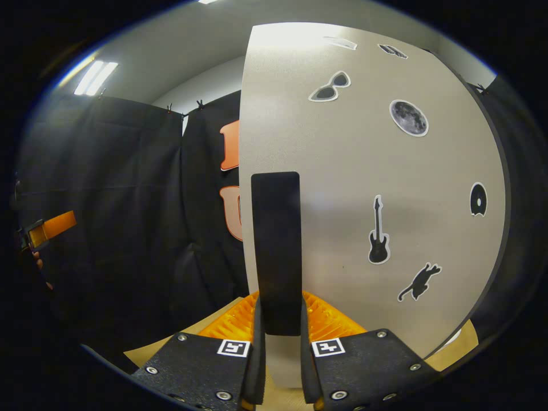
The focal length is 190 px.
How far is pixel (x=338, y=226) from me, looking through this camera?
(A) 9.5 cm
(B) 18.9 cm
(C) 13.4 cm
(C)
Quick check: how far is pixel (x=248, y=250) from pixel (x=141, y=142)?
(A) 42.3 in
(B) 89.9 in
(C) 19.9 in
(A)
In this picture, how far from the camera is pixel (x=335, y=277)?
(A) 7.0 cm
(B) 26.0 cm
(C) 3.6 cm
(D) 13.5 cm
(D)
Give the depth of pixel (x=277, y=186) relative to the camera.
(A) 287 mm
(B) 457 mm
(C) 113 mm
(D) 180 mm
(C)
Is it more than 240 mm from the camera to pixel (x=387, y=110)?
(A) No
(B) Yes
(A)
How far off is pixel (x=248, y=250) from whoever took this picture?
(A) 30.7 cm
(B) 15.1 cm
(B)
